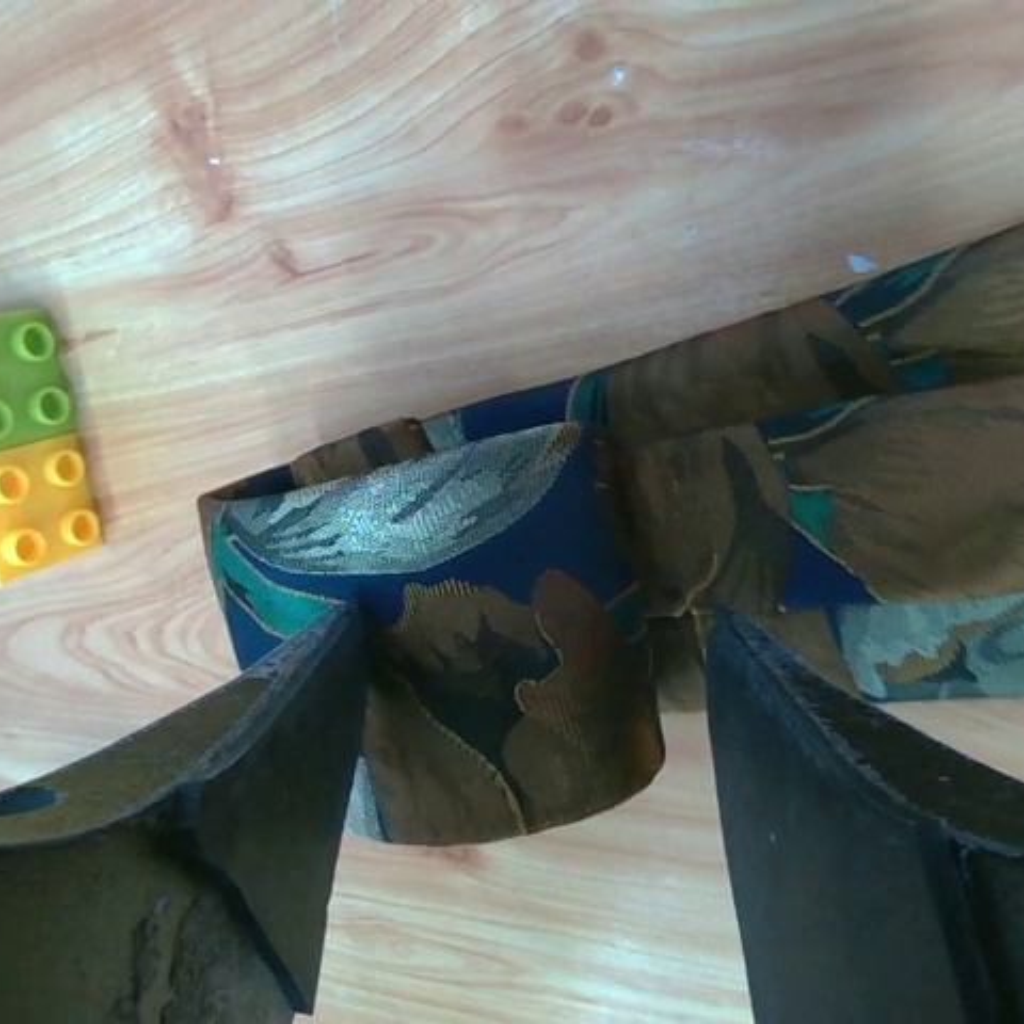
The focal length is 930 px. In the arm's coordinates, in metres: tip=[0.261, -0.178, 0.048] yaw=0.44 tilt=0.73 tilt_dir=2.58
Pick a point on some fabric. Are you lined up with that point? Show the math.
Fabric: at (946, 468)
Spot straight below the gripper: (537, 627)
Gap right in the image ~ 0.056 m
Gap up in the image ~ 0.030 m
Image right, in the arm's axes = (cos(yaw), sin(yaw)) = (cos(0.44), sin(0.44)) = (0.905, 0.426)
Image up, in the arm's axes = (-sin(yaw), cos(yaw)) = (-0.426, 0.905)
Move = gap right * image right + gap up * image up = 0.056 * (0.905, 0.426) + 0.030 * (-0.426, 0.905) = (0.038, 0.051) m
Goal = tip + move = (0.261, -0.178) + (0.038, 0.051) = (0.299, -0.127) m
Distance to move = sqrt(0.038**2 + 0.051**2) = 0.064 m
Lined up (within 0.02 m)? 0.064 >= 0.02, so no
